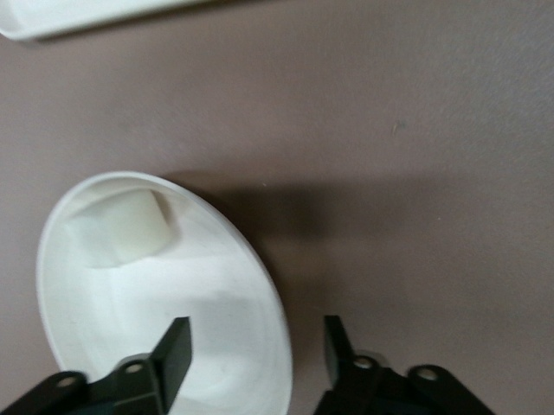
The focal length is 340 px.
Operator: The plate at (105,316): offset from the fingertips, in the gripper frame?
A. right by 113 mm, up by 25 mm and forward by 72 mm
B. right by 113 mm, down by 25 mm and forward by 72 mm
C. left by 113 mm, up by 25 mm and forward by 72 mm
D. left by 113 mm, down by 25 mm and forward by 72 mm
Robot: D. left by 113 mm, down by 25 mm and forward by 72 mm
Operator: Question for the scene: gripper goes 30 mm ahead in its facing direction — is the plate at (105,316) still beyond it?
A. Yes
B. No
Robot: A. Yes
